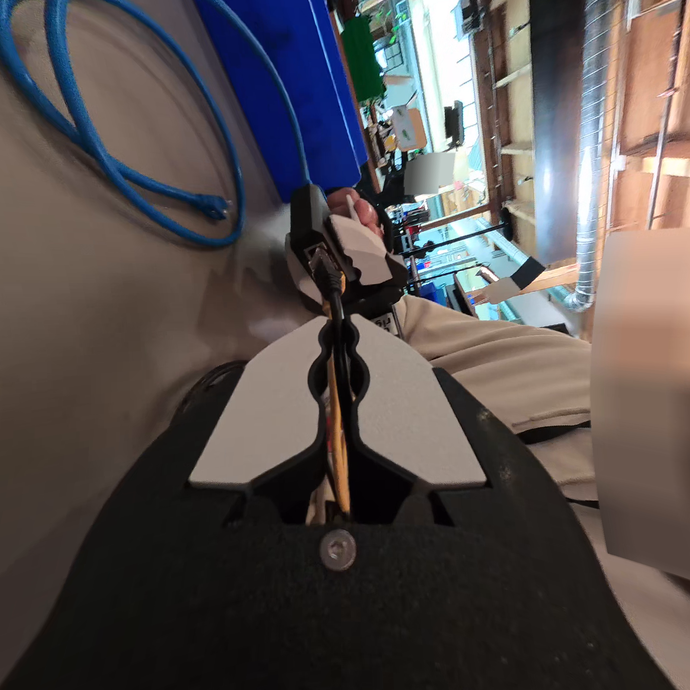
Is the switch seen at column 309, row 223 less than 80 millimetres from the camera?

Nope.

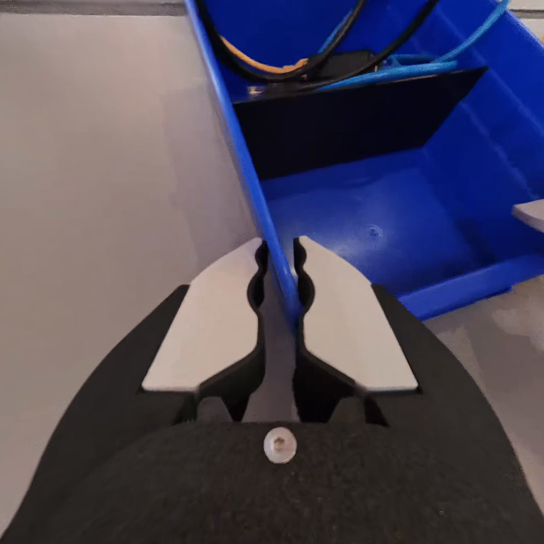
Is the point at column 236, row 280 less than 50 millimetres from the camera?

Nope.

